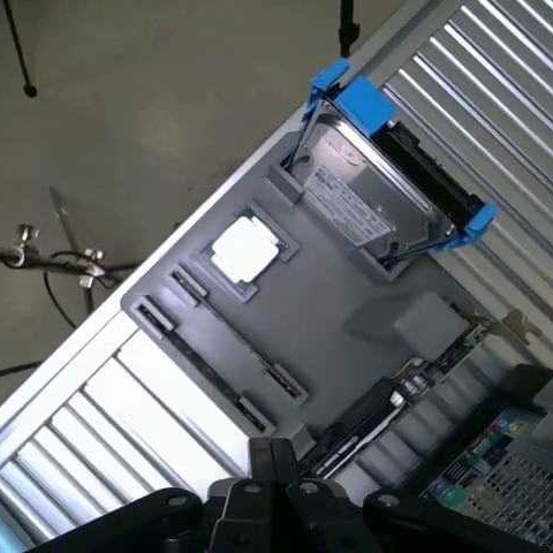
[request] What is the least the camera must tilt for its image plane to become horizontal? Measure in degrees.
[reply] 7 degrees
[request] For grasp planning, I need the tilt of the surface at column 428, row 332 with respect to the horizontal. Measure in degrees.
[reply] 3 degrees
